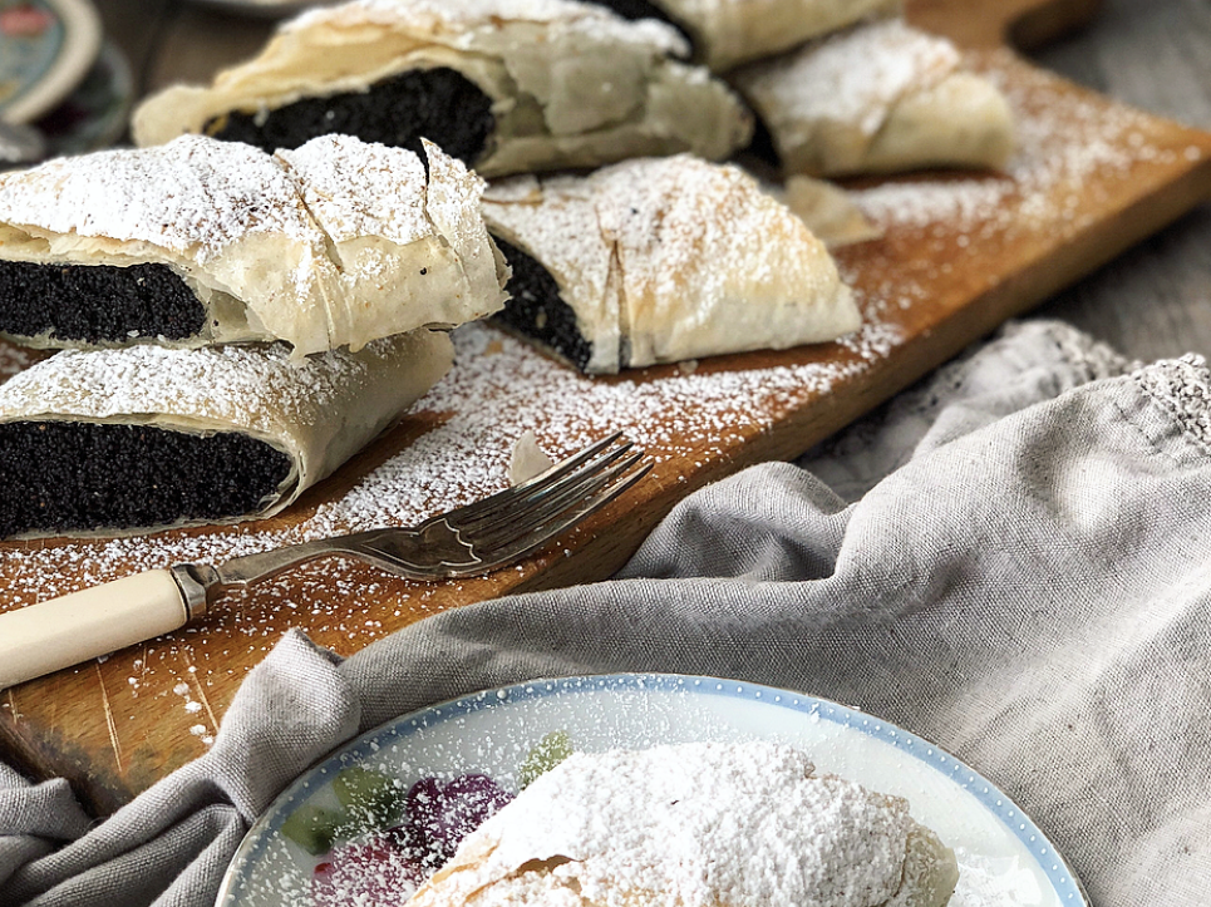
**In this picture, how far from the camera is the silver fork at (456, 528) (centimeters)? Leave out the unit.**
53.8

